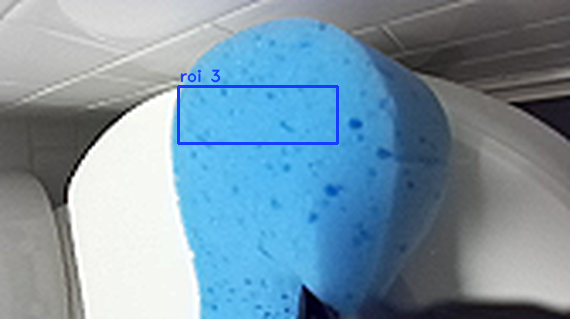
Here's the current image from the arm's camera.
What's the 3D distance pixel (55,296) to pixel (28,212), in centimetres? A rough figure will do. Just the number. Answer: 13
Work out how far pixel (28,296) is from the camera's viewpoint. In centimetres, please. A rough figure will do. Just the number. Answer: 40
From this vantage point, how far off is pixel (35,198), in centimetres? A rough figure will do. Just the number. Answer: 44
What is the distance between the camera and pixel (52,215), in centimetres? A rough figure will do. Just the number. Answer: 45
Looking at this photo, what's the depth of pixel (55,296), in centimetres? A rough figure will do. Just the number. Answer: 43
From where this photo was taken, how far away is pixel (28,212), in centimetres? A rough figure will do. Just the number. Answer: 43
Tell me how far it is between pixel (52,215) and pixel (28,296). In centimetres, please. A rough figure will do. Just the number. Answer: 11
